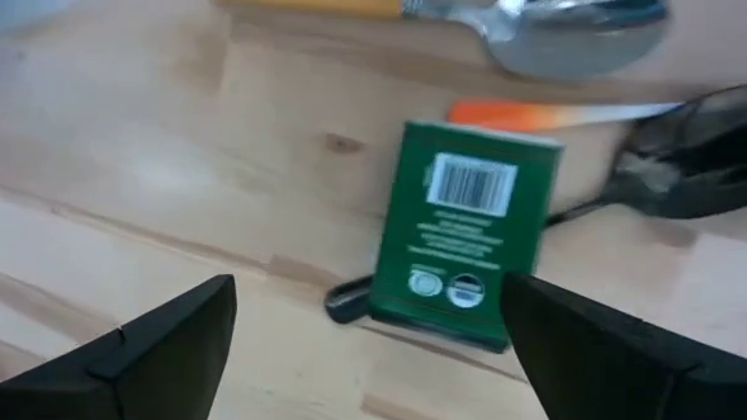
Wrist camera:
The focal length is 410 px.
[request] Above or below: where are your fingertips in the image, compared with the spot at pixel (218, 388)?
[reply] above
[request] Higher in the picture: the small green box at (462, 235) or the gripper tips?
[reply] the small green box at (462, 235)
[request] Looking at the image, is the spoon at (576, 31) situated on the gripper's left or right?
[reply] right
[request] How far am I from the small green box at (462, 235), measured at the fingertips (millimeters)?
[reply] 62 mm
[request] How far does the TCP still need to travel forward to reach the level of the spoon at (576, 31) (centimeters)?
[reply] 7.1 cm
